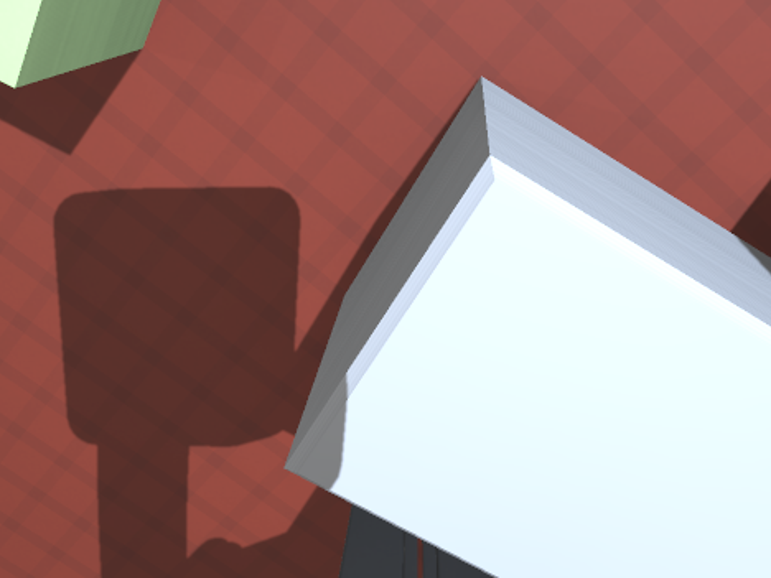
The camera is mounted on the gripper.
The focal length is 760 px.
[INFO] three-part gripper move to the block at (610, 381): 1.9 centimeters right, 4.7 centimeters up and 3.9 centimeters back
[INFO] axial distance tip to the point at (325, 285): 1.5 centimeters
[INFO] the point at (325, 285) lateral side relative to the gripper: Left
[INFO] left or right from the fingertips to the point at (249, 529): Left
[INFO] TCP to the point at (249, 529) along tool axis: 1.4 centimeters
